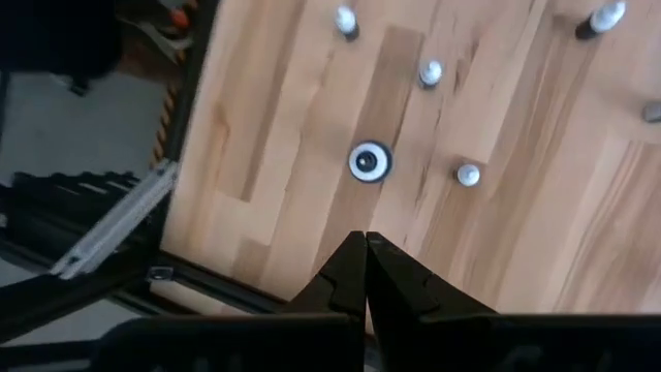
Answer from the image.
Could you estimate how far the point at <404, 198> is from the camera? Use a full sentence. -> The point at <404, 198> is at a depth of 333 mm.
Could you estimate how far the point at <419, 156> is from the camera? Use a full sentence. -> The point at <419, 156> is at a depth of 327 mm.
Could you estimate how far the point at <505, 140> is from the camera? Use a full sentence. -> The point at <505, 140> is at a depth of 311 mm.
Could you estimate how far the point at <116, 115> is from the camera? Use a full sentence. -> The point at <116, 115> is at a depth of 1322 mm.
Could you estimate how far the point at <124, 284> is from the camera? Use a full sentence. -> The point at <124, 284> is at a depth of 321 mm.
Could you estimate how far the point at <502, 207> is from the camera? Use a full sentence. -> The point at <502, 207> is at a depth of 315 mm.
